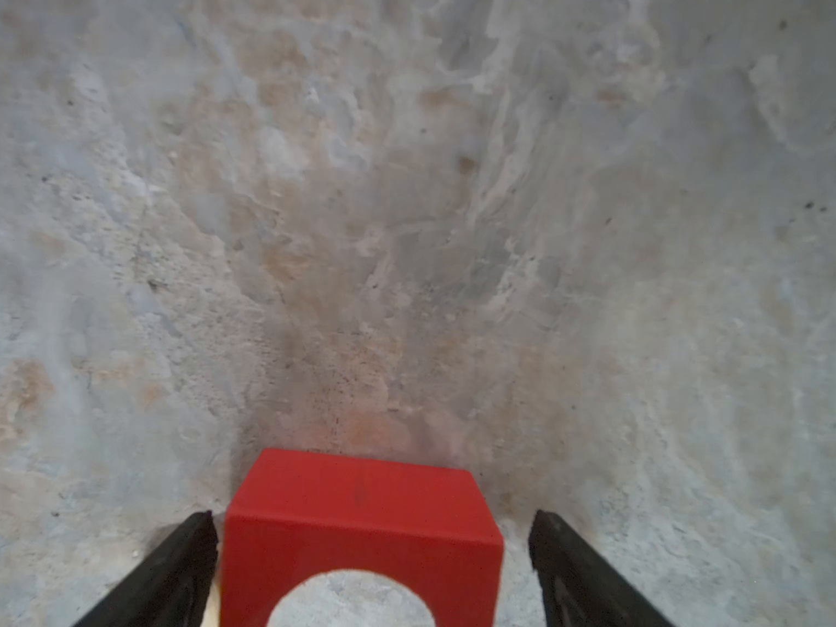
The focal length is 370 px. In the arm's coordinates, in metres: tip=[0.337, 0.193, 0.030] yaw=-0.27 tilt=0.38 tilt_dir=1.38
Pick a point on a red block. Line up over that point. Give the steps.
Red block: pixel (322, 513)
Going straight down, the gripper lands at: (366, 535)
Gap right in the image ≈ -0.010 m
Gap up in the image ≈ 0.012 m
Image right, in the arm's axes = (cos(yaw), sin(yaw)) = (cos(-0.27), sin(-0.27)) = (0.964, -0.267)
Image up, in the arm's axes = (-sin(yaw), cos(yaw)) = (0.267, 0.964)
Move = gap right × image right + gap up × image up = -0.010 × (0.964, -0.267) + 0.012 × (0.267, 0.964) = (-0.006, 0.014) m
Goal = tip + move = (0.337, 0.193) + (-0.006, 0.014) = (0.331, 0.207) m
Length of the move = √((-0.006)² + 0.014²) = 0.015 m
Already lined up (within 0.02 m)? 0.015 < 0.02, so yes
